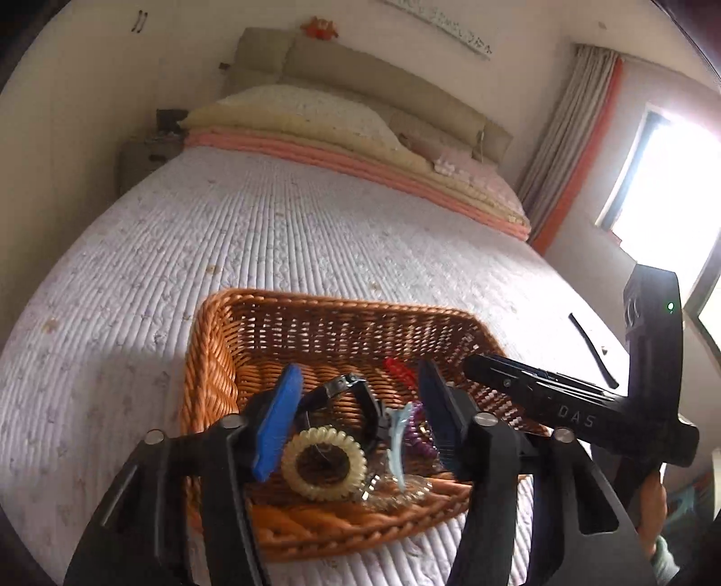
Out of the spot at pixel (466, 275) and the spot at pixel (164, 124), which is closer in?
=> the spot at pixel (466, 275)
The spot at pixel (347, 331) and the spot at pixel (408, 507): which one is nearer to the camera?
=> the spot at pixel (408, 507)
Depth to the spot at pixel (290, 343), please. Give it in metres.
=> 0.234m
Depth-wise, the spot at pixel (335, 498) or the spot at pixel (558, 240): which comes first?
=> the spot at pixel (335, 498)
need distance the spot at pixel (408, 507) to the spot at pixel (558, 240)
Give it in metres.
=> 2.287m
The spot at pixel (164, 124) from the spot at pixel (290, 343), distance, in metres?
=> 1.747m
